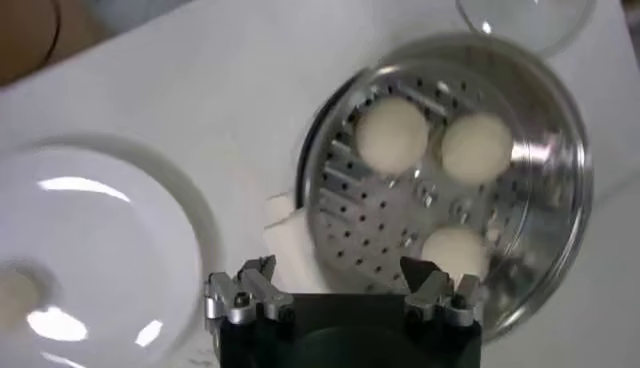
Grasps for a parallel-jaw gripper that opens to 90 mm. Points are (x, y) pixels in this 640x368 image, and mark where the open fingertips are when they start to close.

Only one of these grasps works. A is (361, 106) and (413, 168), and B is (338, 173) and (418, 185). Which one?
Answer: A

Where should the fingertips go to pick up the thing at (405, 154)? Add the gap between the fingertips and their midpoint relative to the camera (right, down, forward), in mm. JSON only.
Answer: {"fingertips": [[374, 96], [403, 176]], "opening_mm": 89, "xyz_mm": [68, -52, 344]}

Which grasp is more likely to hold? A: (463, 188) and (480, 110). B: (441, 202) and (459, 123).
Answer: A

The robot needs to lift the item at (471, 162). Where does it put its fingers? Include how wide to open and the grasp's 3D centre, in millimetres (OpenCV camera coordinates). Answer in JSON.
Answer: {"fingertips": [[468, 189], [474, 107]], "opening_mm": 90, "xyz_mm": [163, -42, 365]}

